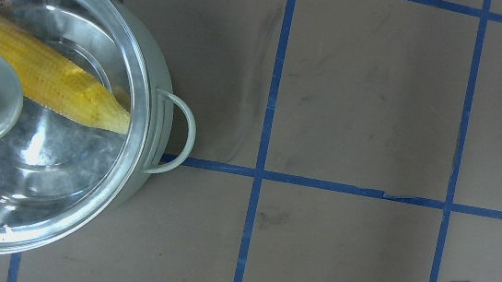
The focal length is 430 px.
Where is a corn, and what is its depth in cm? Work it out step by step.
Position in the image: (51, 79)
Endpoints: (36, 101), (64, 57)
Span in pixels = sqrt((64 - 36)^2 + (101 - 57)^2) = 52 px
Physical span: about 4.7 cm
Distance from the camera = focal length * physical span / span in pixels = 430 * 4.7 / 52 = 38.9 cm
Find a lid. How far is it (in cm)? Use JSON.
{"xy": [69, 100], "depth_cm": 37.9}
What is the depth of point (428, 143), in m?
0.52
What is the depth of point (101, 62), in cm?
40.8
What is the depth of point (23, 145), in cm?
39.0
